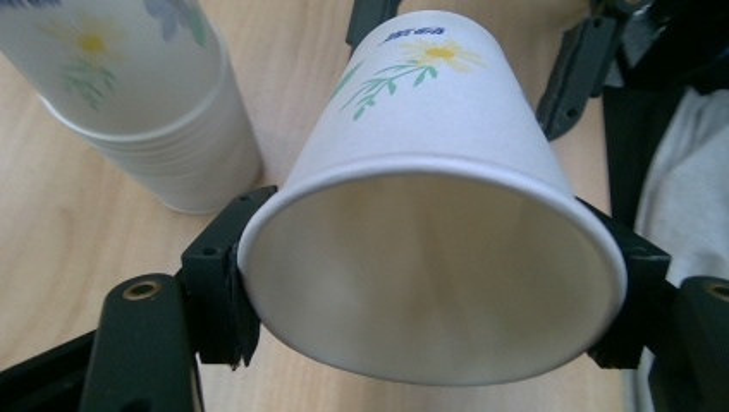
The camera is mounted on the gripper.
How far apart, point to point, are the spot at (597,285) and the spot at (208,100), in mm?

147

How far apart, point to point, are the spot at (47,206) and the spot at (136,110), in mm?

147

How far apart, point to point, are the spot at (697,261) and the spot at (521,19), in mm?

218

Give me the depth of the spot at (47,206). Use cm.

22.3

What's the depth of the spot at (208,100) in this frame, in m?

0.151

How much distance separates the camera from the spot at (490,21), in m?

0.303

